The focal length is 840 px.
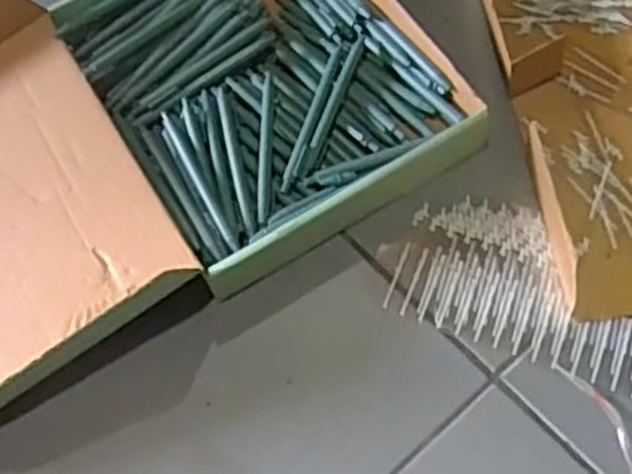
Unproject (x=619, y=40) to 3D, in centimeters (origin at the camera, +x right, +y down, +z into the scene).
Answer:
(26.1, -16.9, 71.3)

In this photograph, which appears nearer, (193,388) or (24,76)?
(193,388)

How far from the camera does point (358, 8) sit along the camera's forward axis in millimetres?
725

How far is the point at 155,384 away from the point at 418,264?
0.215 metres

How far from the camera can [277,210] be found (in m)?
0.639

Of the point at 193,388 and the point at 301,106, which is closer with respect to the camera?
the point at 193,388

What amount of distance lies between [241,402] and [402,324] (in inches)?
5.14

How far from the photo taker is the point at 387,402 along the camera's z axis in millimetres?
599

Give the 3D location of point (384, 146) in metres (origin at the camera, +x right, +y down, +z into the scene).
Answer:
(0.056, -0.073, 0.671)

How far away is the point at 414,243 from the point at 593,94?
20.6 centimetres

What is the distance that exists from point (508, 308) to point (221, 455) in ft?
0.768

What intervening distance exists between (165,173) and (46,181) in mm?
93

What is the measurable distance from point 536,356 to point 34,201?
393 millimetres

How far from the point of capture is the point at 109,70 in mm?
700

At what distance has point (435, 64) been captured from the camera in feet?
2.238

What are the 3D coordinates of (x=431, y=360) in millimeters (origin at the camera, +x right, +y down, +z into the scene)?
(84, 89, 608)

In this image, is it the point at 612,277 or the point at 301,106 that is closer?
the point at 612,277

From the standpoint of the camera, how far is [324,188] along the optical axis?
2.118 ft

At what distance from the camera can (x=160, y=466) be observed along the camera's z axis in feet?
1.935

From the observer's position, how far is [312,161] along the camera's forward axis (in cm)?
66.1

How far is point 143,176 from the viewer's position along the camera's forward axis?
0.639 m
